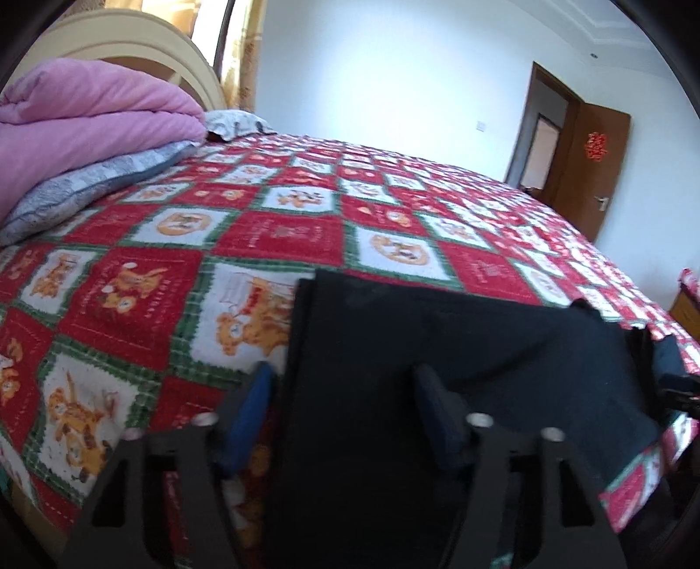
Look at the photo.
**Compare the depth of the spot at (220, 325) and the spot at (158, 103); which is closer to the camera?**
spot at (220, 325)

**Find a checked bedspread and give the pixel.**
(280, 228)

